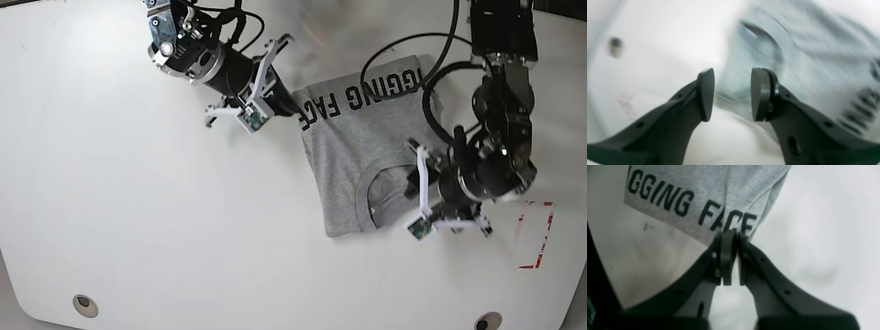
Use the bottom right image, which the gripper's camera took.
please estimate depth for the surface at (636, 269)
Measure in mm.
202 mm
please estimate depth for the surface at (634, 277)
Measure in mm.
200 mm
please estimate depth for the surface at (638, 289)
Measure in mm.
196 mm
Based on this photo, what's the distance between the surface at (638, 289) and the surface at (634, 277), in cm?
2 cm
